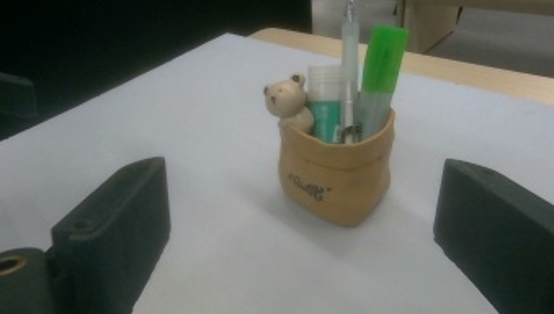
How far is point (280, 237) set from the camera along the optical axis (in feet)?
0.871

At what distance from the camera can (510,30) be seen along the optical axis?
2.078m

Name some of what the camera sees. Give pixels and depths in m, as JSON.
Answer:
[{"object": "holder", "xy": [337, 172], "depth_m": 0.231}]

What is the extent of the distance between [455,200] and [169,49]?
898 mm

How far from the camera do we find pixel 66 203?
0.328 m

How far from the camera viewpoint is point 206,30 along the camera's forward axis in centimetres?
96.4

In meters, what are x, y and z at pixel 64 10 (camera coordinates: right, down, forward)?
(-0.419, -0.289, 0.683)

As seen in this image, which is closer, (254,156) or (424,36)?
(254,156)

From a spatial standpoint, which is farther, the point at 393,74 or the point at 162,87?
the point at 162,87

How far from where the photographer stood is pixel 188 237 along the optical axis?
277 mm

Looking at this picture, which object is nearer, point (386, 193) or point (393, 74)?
point (393, 74)

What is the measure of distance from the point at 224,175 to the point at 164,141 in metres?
0.101

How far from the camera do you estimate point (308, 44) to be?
23.29 inches

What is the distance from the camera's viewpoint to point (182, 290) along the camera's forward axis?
0.241 meters

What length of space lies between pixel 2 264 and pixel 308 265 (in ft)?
0.675

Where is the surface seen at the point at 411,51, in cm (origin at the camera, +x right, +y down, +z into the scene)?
(68.8, -54.3, 183.3)

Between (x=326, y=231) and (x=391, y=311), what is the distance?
0.071 meters

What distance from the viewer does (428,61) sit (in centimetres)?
49.5
